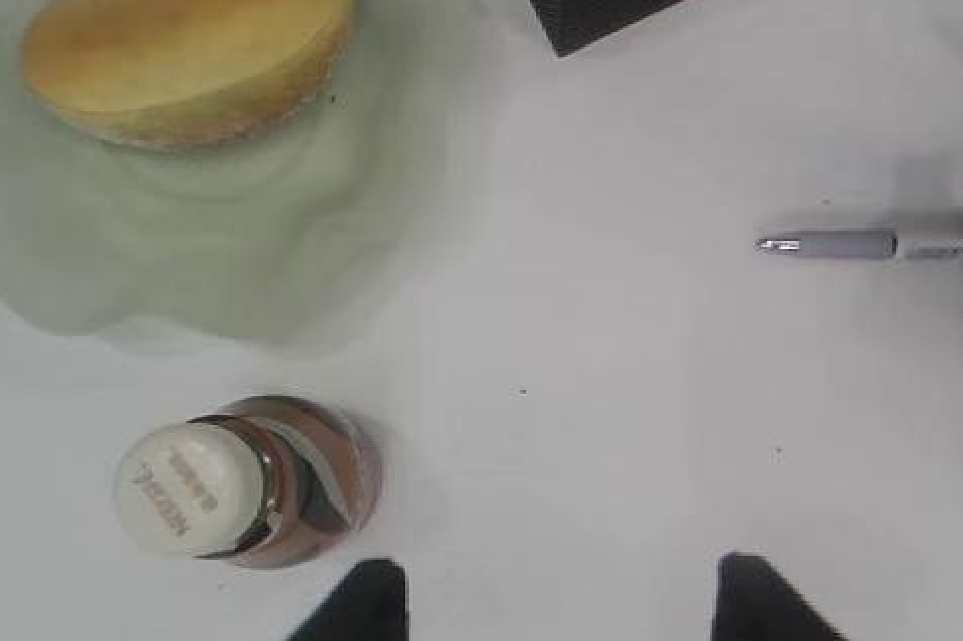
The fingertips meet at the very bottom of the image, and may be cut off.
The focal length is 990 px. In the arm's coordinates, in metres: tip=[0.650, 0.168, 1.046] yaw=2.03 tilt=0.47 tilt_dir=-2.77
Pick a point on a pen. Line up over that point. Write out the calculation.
Pen: pixel (887, 243)
Where the gripper would land: (518, 516)
Gap right in the picture ≈ 0.148 m
Gap up in the picture ≈ 0.113 m
Picture right, in the arm's axes = (cos(yaw), sin(yaw)) = (cos(2.03), sin(2.03)) = (-0.443, 0.896)
Picture up, in the arm's axes = (-sin(yaw), cos(yaw)) = (-0.896, -0.443)
Move = gap right × picture right + gap up × picture up = 0.148 × (-0.443, 0.896) + 0.113 × (-0.896, -0.443) = (-0.167, 0.083) m
New position = tip + move = (0.650, 0.168) + (-0.167, 0.083) = (0.483, 0.251) m
Length of the move = √((-0.167)² + 0.083²) = 0.186 m
Lined up before the move (within 0.02 m)? 0.186 ≥ 0.02, so no
